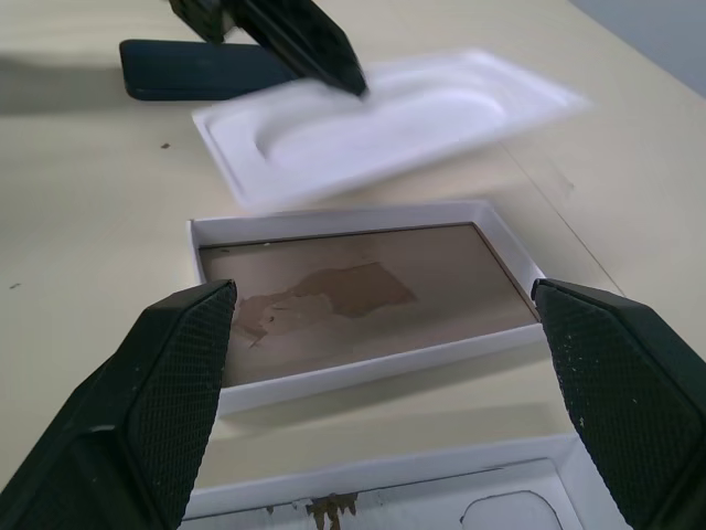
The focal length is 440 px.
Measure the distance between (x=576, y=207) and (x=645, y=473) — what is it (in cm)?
29.7

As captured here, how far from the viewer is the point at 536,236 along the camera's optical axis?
0.290 m

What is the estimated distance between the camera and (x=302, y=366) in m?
0.193

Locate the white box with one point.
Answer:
[364,371]

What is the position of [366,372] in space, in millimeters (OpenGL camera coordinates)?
(8, -47, -191)

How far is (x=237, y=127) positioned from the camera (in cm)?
21.3

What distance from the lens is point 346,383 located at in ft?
0.621

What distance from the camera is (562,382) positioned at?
0.090 meters

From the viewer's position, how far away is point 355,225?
10.12 inches

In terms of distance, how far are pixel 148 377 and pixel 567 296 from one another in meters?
0.078

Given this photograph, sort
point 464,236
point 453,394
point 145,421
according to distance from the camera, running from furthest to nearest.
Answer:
point 464,236 > point 453,394 > point 145,421

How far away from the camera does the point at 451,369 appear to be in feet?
0.681

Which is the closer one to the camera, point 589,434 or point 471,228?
point 589,434

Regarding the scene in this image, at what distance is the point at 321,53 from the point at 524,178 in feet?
0.686

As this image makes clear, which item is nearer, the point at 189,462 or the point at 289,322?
the point at 189,462

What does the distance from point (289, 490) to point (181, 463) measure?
0.102 meters

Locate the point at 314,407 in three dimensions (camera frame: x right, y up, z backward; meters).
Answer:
(-0.014, -0.060, -0.181)

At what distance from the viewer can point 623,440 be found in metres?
0.069
